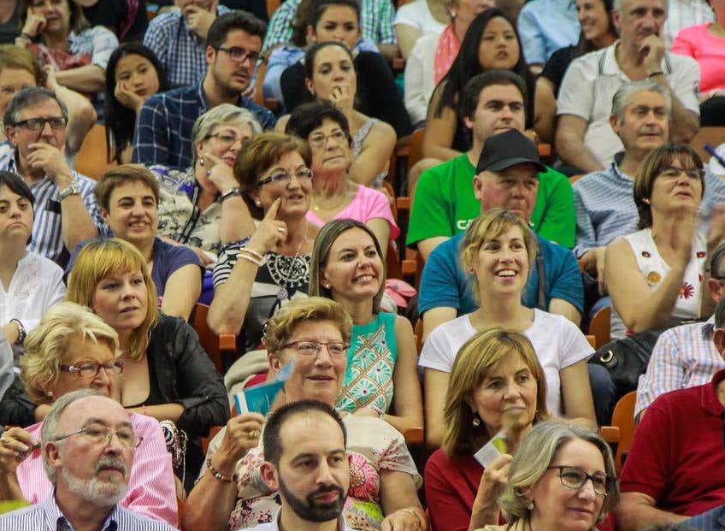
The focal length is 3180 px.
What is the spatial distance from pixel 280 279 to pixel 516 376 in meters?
2.02

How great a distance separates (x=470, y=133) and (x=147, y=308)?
4.00 metres

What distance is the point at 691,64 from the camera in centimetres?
1264

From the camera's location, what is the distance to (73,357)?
7591 millimetres

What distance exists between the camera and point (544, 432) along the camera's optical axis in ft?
22.1

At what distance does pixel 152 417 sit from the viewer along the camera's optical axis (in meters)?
7.78

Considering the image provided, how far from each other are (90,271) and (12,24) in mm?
6841

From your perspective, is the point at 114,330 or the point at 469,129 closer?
the point at 114,330

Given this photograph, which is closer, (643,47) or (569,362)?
(569,362)

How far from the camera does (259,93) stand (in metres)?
14.2

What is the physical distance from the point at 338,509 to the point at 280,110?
685 cm

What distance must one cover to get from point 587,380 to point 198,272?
1.50 metres

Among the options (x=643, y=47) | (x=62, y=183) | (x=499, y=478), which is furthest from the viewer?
(x=643, y=47)

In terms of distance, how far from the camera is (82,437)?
22.0 ft

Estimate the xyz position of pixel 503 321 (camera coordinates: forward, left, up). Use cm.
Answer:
(873, -39, -15)

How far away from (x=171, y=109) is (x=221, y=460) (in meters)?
4.97

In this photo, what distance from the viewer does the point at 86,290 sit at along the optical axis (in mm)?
8319

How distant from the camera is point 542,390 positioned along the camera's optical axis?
7.60m

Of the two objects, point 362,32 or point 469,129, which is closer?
point 469,129

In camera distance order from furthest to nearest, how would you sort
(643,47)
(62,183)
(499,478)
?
1. (643,47)
2. (62,183)
3. (499,478)

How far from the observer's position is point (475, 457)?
7.46m

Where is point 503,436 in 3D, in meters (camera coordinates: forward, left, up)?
(7.43, -0.33, -0.40)

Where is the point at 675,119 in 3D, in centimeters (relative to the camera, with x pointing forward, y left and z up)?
(1170, -116, 54)
